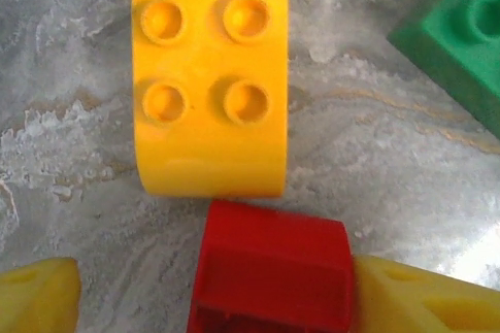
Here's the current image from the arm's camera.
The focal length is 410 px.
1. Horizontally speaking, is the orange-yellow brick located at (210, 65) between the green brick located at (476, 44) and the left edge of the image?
yes
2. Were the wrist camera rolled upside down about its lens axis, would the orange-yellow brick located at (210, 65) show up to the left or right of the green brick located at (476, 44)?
right
